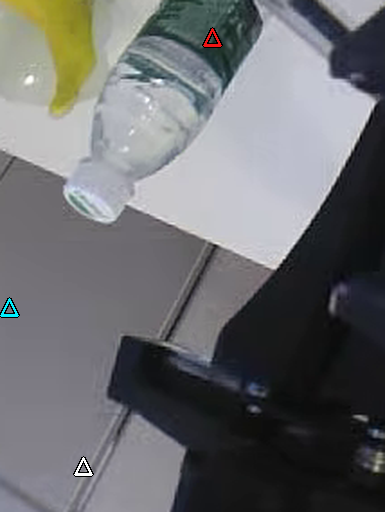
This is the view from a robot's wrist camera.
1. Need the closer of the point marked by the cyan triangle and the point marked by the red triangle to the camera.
The point marked by the red triangle.
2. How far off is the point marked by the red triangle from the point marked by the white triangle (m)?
0.90 m.
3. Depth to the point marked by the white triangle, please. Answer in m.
1.25 m.
